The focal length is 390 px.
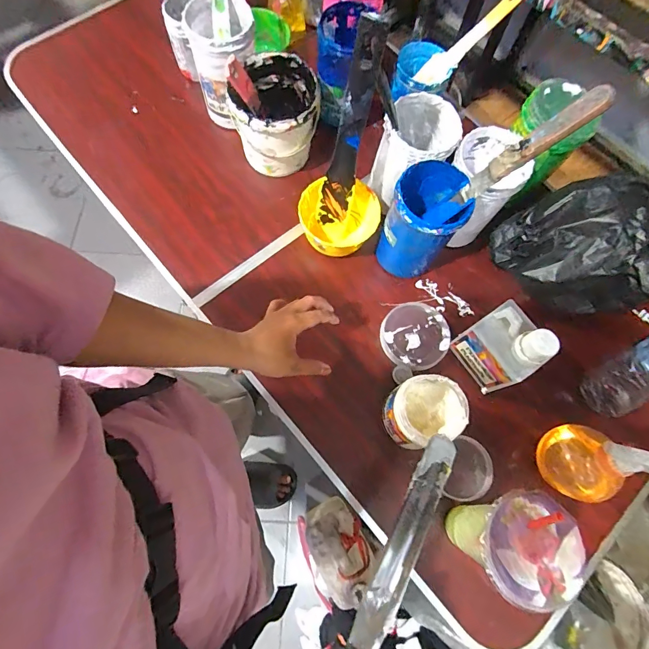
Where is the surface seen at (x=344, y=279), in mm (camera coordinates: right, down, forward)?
(31, -69, 590)

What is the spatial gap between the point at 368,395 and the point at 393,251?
20.4 centimetres

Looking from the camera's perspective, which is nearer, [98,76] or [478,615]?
[478,615]

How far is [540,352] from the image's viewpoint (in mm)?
438

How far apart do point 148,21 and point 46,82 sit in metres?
0.21

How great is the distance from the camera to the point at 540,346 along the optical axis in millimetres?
440

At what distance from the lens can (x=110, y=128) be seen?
64.4 cm

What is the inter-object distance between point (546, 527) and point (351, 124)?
0.45m

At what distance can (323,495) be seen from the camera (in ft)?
3.62

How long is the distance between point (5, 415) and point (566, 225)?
1.847ft

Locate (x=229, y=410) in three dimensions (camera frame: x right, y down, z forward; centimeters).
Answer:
(-12.9, 11.7, 52.7)

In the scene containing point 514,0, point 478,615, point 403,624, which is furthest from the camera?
point 403,624

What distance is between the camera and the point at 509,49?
1.26 metres

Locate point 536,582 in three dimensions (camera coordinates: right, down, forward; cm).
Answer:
(18.3, 22.3, 33.3)

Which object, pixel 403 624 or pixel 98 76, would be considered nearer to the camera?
pixel 98 76

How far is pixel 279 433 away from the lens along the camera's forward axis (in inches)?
46.12

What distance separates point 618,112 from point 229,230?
4.487ft

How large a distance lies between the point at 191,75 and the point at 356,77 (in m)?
0.42

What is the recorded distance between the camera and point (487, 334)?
1.567 feet

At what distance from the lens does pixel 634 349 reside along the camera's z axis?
0.56 meters

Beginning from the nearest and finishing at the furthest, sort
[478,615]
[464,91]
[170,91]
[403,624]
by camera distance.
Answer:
[478,615] < [170,91] < [403,624] < [464,91]

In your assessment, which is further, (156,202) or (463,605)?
(156,202)

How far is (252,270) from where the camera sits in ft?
1.89
